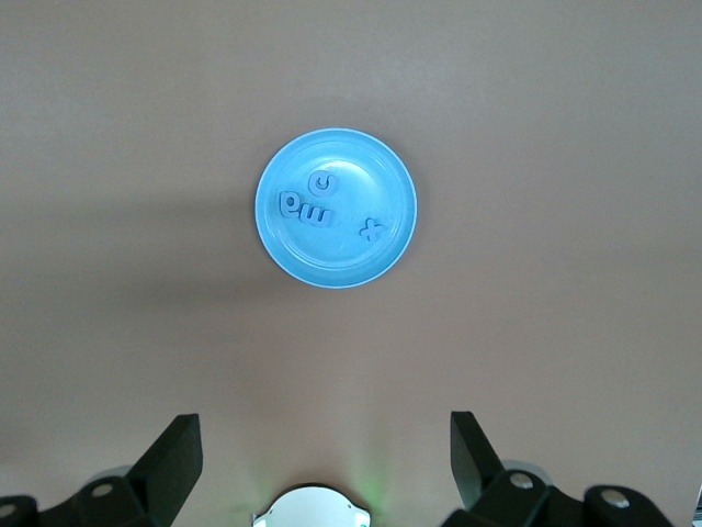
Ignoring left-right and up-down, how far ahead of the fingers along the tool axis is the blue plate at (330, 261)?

Around 15.5 in forward.

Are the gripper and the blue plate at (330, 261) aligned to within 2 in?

Yes

